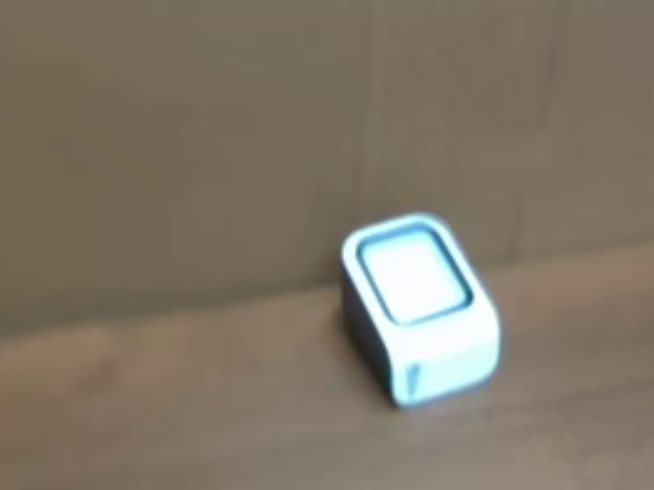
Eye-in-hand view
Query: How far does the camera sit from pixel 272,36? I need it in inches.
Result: approximately 23.5 inches
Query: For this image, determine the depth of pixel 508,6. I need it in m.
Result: approximately 0.626 metres
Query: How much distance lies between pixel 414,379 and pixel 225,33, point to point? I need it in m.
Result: approximately 0.287 metres
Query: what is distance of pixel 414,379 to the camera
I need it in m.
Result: approximately 0.617 metres
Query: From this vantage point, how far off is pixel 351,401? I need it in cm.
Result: approximately 63.6 centimetres
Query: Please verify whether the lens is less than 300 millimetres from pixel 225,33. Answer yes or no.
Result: no
